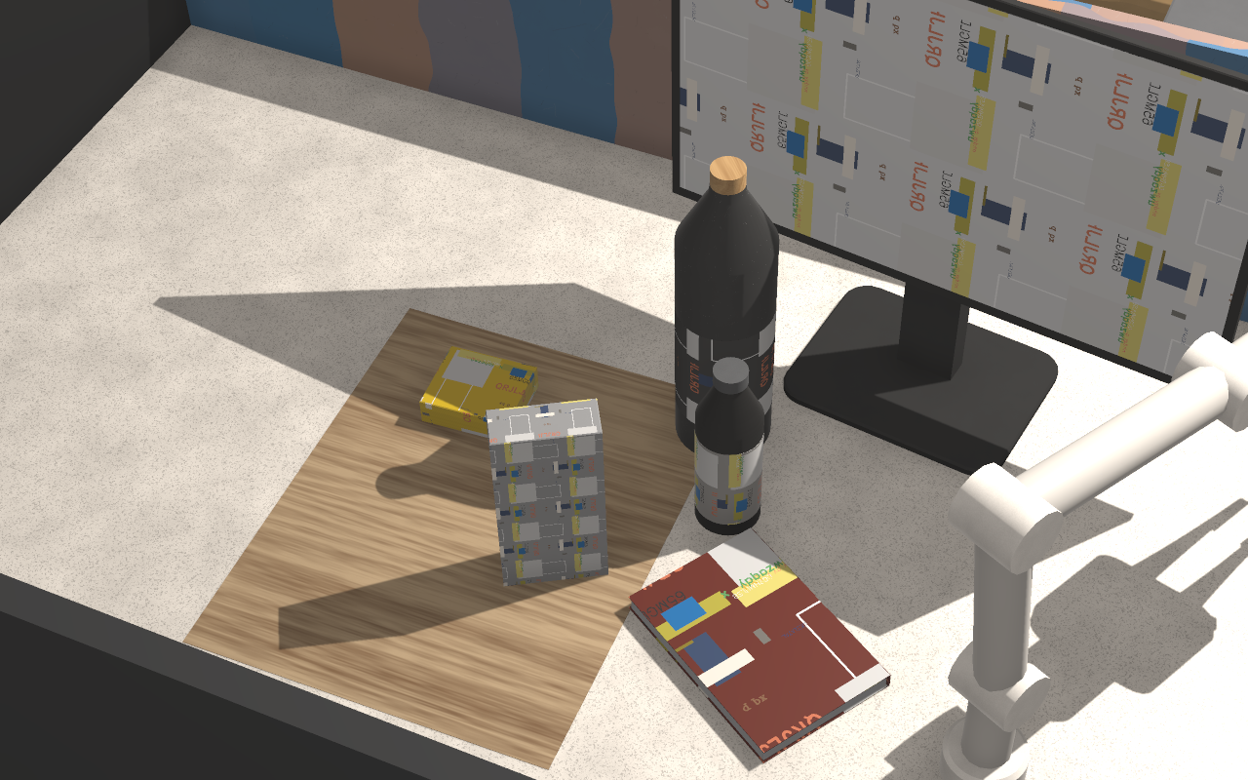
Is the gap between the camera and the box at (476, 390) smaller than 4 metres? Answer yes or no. yes
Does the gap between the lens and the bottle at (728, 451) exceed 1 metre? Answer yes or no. yes
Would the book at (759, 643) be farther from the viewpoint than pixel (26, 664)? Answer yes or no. yes
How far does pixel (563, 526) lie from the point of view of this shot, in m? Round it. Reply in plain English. The depth of pixel (563, 526) is 1.7 metres.
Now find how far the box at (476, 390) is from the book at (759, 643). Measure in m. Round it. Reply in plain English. The 3D distance between the book at (759, 643) and the box at (476, 390) comes to 0.4 metres.
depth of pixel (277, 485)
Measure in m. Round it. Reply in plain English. From the look of it, pixel (277, 485) is 1.9 metres from the camera.
